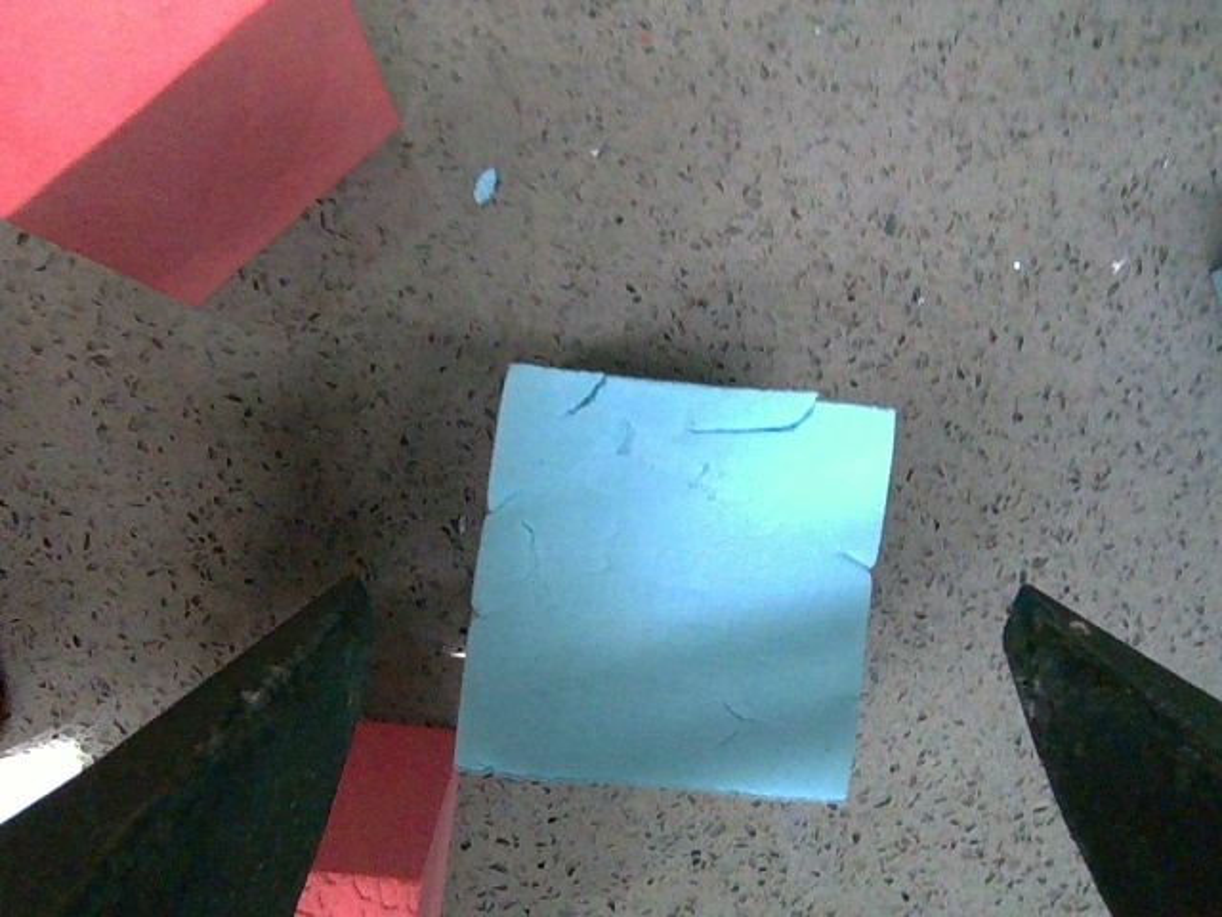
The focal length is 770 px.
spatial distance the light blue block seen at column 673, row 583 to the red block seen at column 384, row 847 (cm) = 5.9
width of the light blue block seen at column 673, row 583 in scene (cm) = 5.7
